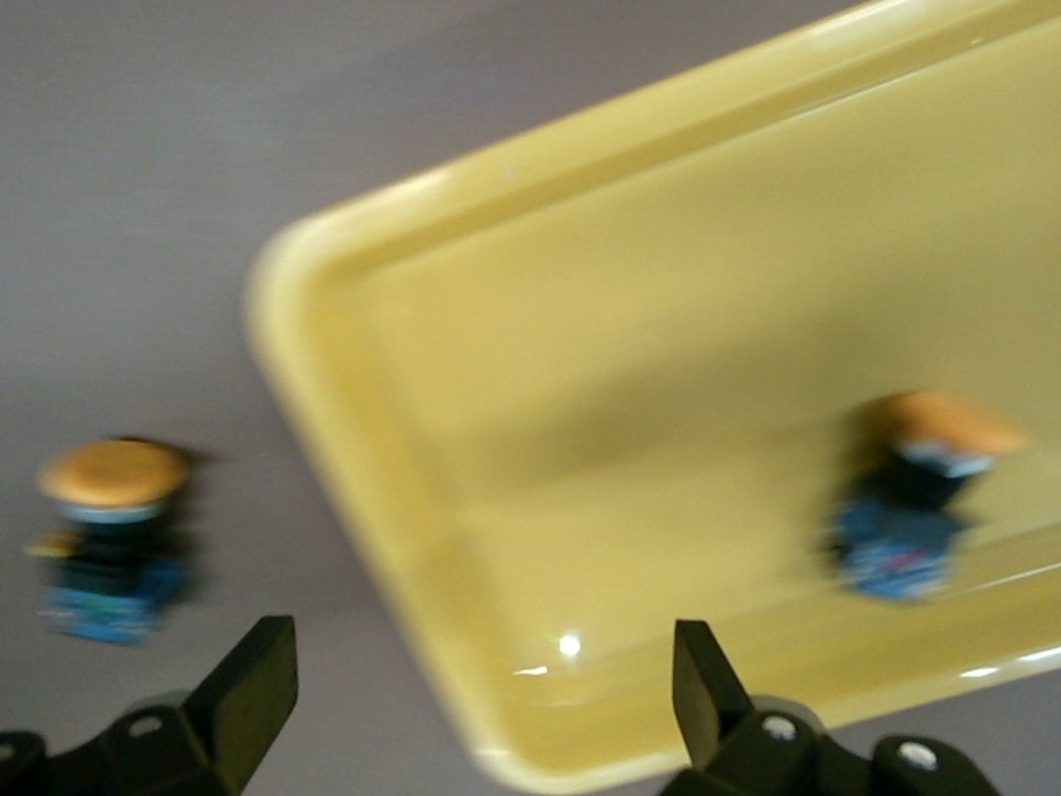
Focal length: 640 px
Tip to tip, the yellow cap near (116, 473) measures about 6 cm.
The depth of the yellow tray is 25 cm.
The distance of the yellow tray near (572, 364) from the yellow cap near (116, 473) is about 18 cm.
